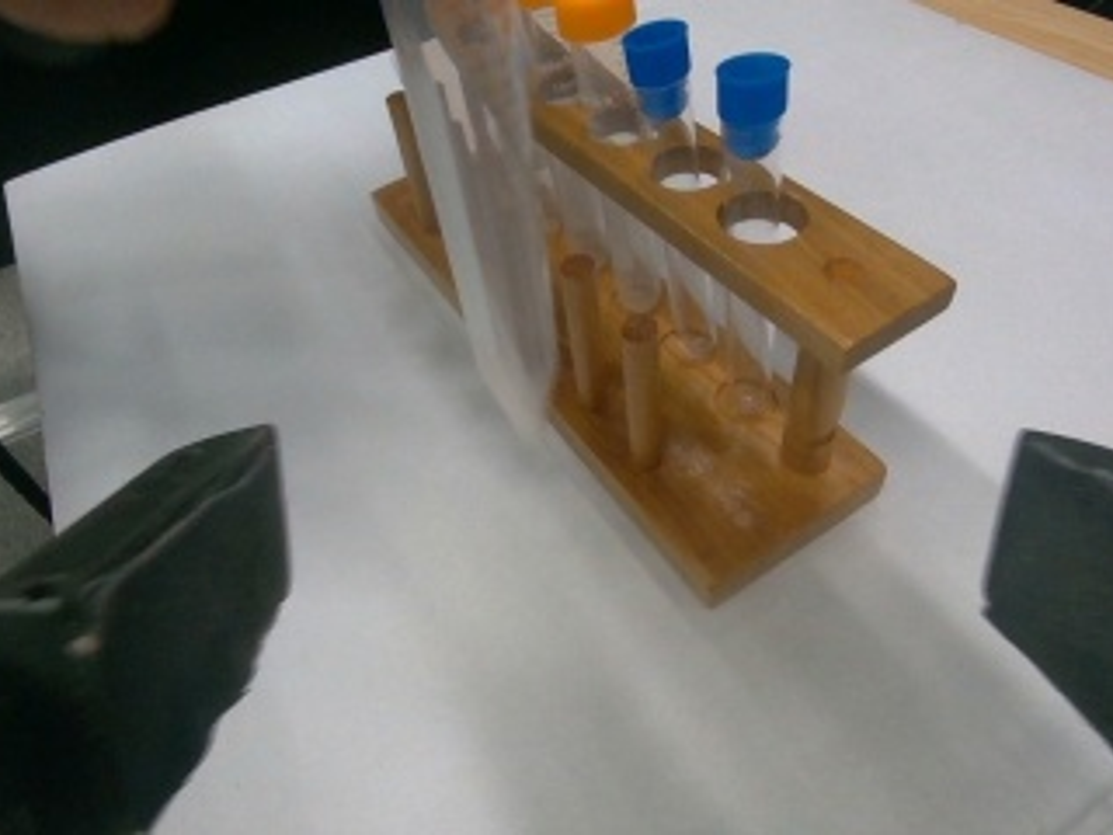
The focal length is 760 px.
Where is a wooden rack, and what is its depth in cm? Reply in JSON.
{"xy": [732, 488], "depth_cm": 22.3}
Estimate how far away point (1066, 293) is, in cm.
28.0
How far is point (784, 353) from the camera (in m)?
0.245
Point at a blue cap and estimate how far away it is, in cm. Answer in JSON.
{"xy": [753, 74], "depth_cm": 16.7}
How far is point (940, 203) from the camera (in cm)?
32.1
